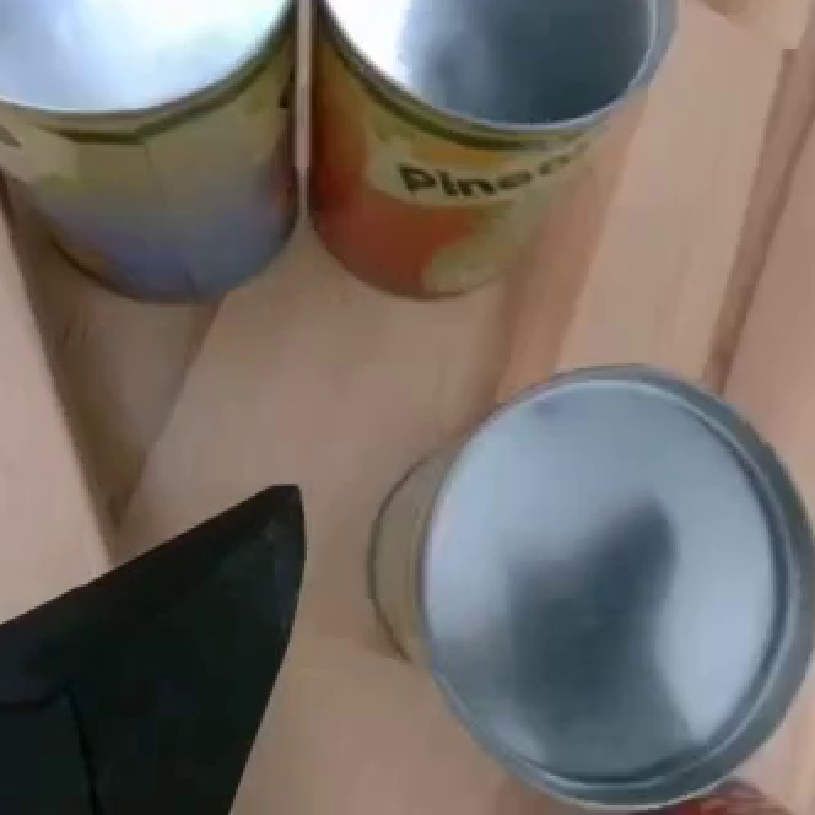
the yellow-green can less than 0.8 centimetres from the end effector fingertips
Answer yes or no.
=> no
